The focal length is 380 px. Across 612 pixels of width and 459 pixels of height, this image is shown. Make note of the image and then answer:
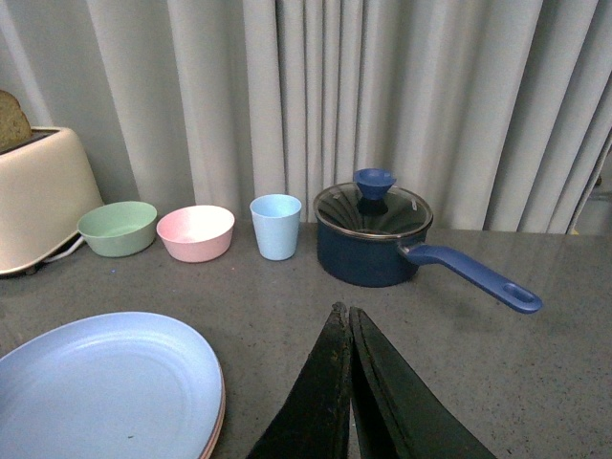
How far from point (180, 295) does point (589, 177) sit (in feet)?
2.23

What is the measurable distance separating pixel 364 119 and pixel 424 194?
0.597ft

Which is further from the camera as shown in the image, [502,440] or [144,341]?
[144,341]

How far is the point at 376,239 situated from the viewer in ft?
1.63

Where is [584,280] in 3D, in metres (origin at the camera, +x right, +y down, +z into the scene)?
(0.418, 0.070, 0.566)

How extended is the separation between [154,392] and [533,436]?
1.173ft

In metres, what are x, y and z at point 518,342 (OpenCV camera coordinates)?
(0.253, 0.129, 0.450)

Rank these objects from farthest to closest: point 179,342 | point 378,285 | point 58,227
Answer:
point 58,227
point 378,285
point 179,342

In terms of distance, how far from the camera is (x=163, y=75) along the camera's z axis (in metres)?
0.61

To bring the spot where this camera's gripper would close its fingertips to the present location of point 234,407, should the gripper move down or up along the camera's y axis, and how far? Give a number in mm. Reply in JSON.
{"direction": "down", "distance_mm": 147}

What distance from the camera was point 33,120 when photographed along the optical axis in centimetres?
63.1

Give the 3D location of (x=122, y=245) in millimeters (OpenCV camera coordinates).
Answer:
(-291, 18, 601)

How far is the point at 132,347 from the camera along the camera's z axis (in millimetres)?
416

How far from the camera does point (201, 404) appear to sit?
0.36m

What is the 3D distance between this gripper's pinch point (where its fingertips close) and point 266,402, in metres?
0.32

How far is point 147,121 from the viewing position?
0.64 metres

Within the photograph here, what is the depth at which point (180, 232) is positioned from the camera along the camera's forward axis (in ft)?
2.13

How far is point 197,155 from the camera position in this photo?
2.109ft

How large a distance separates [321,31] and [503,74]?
270 millimetres

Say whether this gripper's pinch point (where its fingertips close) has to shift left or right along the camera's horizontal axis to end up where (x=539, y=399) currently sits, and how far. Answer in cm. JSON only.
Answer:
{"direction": "right", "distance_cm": 22.6}

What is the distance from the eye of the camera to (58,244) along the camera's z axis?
59.8 cm

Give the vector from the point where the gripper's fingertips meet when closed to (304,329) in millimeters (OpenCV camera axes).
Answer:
(-10, 95, 368)

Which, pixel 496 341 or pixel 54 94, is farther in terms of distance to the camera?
pixel 54 94

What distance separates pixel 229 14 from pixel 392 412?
0.62 meters

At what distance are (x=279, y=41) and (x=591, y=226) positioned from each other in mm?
644

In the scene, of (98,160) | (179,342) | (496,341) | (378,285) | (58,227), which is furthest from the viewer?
(98,160)

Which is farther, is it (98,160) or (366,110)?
(98,160)
